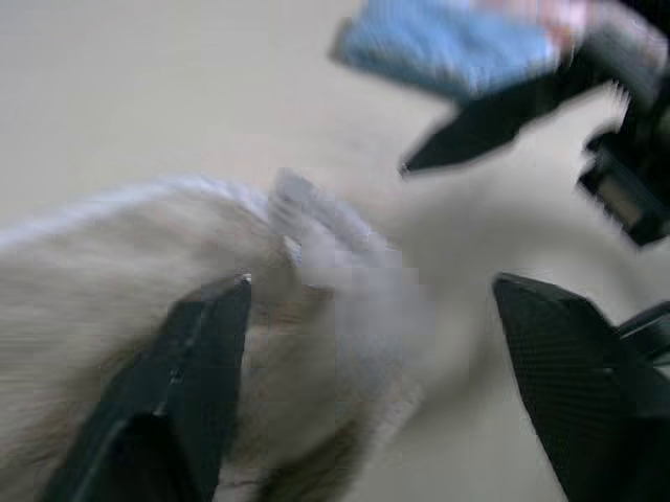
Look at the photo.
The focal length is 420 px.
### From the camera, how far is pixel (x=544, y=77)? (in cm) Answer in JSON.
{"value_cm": 14.4}

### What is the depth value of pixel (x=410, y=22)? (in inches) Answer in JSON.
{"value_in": 13.6}

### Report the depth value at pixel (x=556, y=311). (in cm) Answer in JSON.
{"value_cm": 7.7}

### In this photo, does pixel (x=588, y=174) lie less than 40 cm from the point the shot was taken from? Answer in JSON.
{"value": true}

